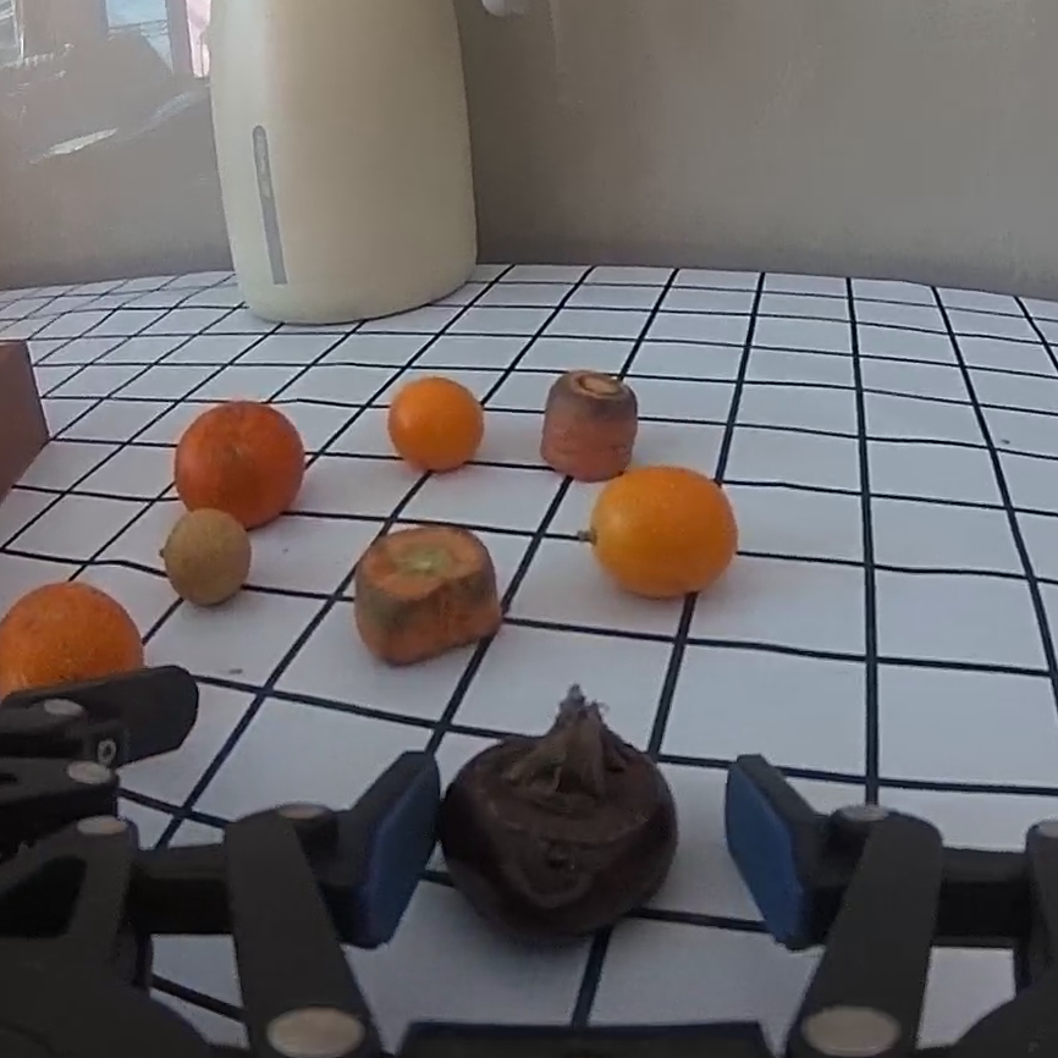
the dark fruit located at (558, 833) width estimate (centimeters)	3.6
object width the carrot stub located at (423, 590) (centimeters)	3.5
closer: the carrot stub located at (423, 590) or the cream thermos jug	carrot stub
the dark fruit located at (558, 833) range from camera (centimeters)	12.8
